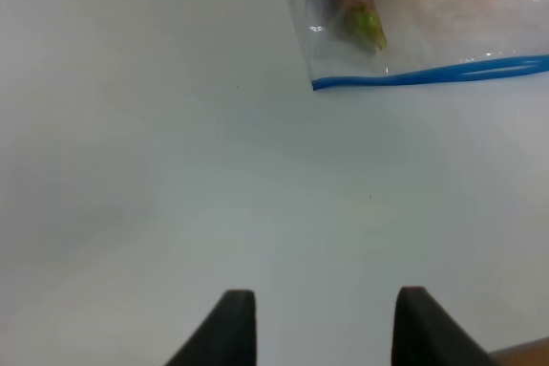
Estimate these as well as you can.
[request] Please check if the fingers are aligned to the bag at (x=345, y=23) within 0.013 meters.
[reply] no
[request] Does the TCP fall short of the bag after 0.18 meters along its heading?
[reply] yes
